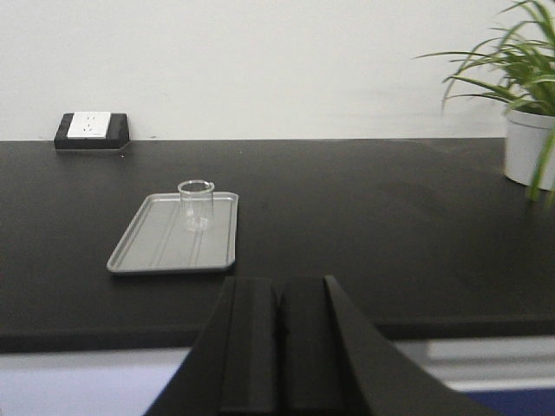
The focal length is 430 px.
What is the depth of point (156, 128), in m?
1.088
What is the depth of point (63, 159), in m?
0.920
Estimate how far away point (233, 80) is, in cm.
106.0
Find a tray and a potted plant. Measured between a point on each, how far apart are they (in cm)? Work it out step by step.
Tray: pixel (152, 251), depth ~ 53.8 cm
Potted plant: pixel (525, 104), depth ~ 74.1 cm
Difference across the image ~ 62.4 cm
Depth difference = 74.1 - 53.8 = 20.3 cm
Total distance = sqrt(difference across the image**2 + depth difference**2) = sqrt(62.4**2 + 20.3**2) = 65.6 cm
